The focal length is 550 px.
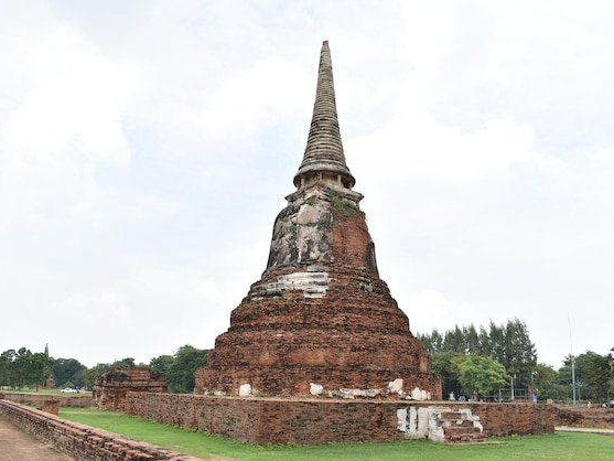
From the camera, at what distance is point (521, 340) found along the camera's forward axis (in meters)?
60.4

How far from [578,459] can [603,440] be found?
624cm

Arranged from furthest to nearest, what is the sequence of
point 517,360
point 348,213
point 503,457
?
point 517,360, point 348,213, point 503,457

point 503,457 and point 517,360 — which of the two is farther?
point 517,360

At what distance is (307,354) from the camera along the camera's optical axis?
15.3m

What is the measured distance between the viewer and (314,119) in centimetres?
2294

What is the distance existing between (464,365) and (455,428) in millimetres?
41865

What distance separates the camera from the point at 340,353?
50.3 ft

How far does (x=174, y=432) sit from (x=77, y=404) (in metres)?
15.0

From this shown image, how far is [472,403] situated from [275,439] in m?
5.87

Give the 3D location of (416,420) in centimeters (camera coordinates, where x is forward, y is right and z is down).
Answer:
(1324, 263, 458)

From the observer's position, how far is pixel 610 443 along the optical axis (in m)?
14.1

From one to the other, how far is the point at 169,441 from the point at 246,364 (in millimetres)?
4488

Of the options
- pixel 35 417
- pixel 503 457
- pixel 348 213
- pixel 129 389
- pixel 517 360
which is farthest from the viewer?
pixel 517 360

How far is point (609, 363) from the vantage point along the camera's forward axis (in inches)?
1946

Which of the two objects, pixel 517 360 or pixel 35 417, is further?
pixel 517 360

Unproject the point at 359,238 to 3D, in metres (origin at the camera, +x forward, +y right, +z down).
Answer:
(19.82, 1.91, 0.30)

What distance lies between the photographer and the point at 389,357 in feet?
52.6

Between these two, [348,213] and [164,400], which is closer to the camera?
[164,400]

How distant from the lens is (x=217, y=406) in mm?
12860

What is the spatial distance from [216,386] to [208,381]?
0.73 metres

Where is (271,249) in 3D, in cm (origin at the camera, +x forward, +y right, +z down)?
(2061, -132, 72)

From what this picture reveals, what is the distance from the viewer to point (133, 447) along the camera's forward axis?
8201mm
